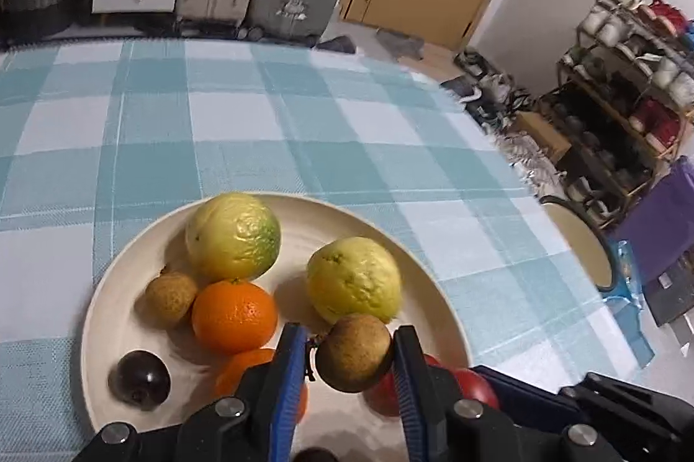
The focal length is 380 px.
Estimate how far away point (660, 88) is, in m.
1.019
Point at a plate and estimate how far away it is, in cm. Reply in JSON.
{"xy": [110, 295], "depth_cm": 15.8}
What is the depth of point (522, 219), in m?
0.366
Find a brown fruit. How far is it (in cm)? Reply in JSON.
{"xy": [354, 353], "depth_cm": 11.4}
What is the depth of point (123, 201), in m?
0.218
